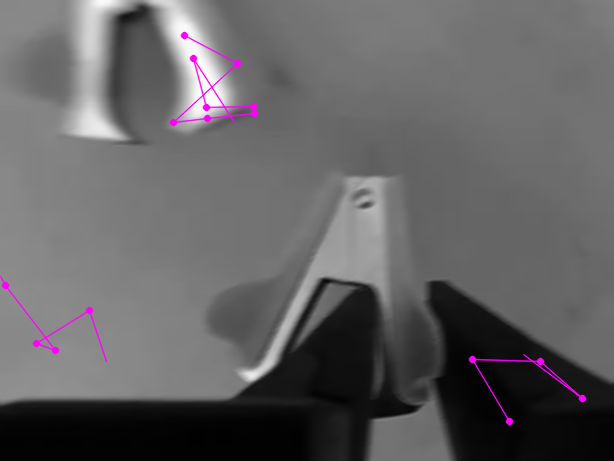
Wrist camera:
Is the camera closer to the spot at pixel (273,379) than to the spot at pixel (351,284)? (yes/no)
Yes.
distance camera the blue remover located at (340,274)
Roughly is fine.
11 centimetres.
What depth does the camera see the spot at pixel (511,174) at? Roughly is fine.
12 centimetres.
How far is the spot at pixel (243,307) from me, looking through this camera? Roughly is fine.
11 centimetres.
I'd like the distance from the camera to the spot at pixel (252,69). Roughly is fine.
12 centimetres.
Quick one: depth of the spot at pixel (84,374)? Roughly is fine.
17 centimetres.
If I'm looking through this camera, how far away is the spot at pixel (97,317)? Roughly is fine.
16 centimetres.
